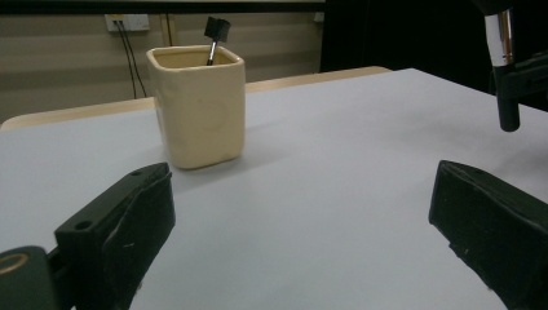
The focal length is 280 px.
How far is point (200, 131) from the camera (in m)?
0.271
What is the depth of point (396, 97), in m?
0.511
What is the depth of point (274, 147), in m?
0.345
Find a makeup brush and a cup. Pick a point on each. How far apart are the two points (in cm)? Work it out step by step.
Makeup brush: pixel (217, 26), depth ≈ 30.4 cm
Cup: pixel (198, 89), depth ≈ 24.9 cm
Offset across the image ≈ 8.2 cm
Depth offset = 30.4 − 24.9 = 5.5 cm
Total distance = √(offset across the image² + depth offset²) = √(8.2² + 5.5²) = 9.9 cm
